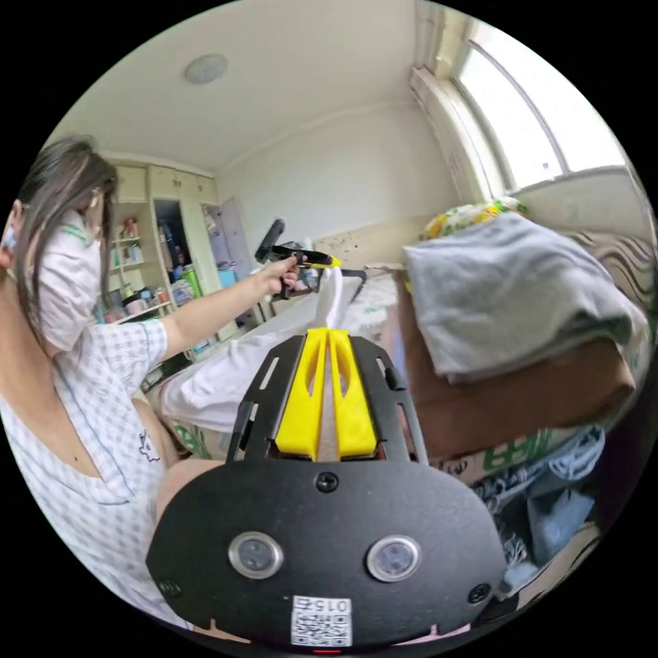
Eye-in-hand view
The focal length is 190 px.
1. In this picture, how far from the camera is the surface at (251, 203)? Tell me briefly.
From the lens, the surface at (251, 203) is about 9.1 ft away.
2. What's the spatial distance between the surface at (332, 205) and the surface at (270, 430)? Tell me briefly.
The distance from the surface at (332, 205) to the surface at (270, 430) is 10.3 ft.
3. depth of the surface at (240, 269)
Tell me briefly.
The z-distance from the camera to the surface at (240, 269) is 10.5 ft.
